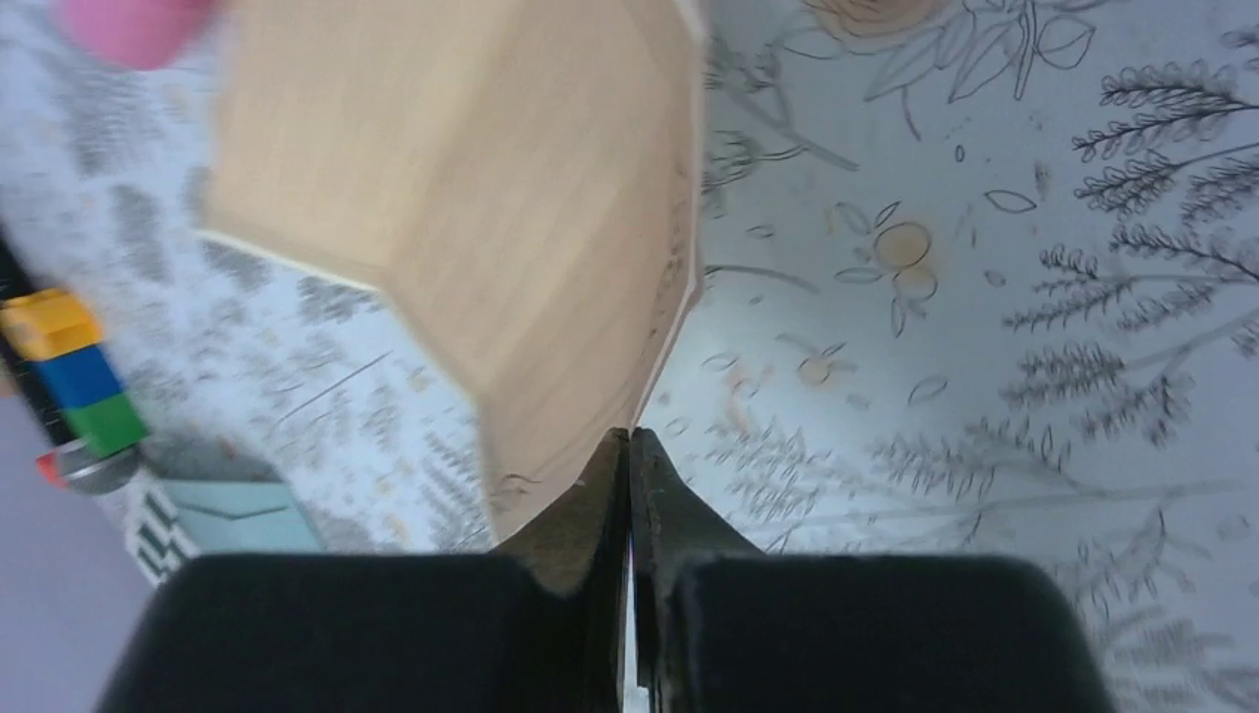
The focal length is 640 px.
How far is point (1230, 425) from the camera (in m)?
0.136
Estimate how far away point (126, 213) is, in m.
0.354
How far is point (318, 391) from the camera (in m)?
0.329
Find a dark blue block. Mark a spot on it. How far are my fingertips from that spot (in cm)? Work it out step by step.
Where the fingertips would meet: pixel (632, 443), depth: about 14.9 cm
Dark blue block: pixel (80, 379), depth: about 45.5 cm
Ahead = object depth - fingertip depth = 45.5 - 14.9 = 30.6 cm
Right of the fingertips: about -39.7 cm
Down from the fingertips: about -0.7 cm
Straight-line distance = sqrt(ahead^2 + right^2 + down^2) = sqrt(30.6^2 + (-39.7)^2 + (-0.7)^2) = 50.1 cm
